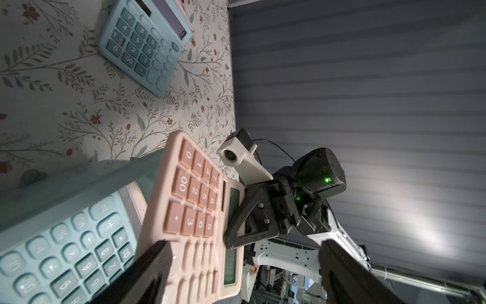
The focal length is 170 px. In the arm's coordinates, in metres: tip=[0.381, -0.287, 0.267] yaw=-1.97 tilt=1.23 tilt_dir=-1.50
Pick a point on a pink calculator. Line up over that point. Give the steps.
Pink calculator: pixel (196, 197)
Going straight down, the gripper lands at: (182, 234)
Offset right in the picture ≈ 0.020 m
Offset up in the picture ≈ 0.017 m
Picture right, in the arm's axes = (cos(yaw), sin(yaw)) = (cos(-1.97), sin(-1.97)) = (-0.389, -0.921)
Picture up, in the arm's axes = (-sin(yaw), cos(yaw)) = (0.921, -0.389)
Move = offset right × picture right + offset up × picture up = 0.020 × (-0.389, -0.921) + 0.017 × (0.921, -0.389) = (0.008, -0.025) m
Goal = tip + move = (0.381, -0.287) + (0.008, -0.025) = (0.389, -0.312) m
Length of the move = √(0.008² + (-0.025)²) = 0.026 m
Lined up before the move (within 0.02 m)? 0.026 ≥ 0.02, so no
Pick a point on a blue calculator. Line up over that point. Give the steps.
Blue calculator: pixel (145, 34)
Going straight down, the gripper lands at: (182, 234)
Offset right in the picture ≈ 0.119 m (measured parallel to the ground, though from here the point appears left of the landing spot)
Offset up in the picture ≈ 0.226 m
Picture right, in the arm's axes = (cos(yaw), sin(yaw)) = (cos(-1.97), sin(-1.97)) = (-0.389, -0.921)
Picture up, in the arm's axes = (-sin(yaw), cos(yaw)) = (0.921, -0.389)
Move = offset right × picture right + offset up × picture up = 0.119 × (-0.389, -0.921) + 0.226 × (0.921, -0.389) = (0.162, -0.198) m
Goal = tip + move = (0.381, -0.287) + (0.162, -0.198) = (0.543, -0.485) m
Length of the move = √(0.162² + (-0.198)²) = 0.256 m
Lined up before the move (within 0.02 m)? 0.256 ≥ 0.02, so no
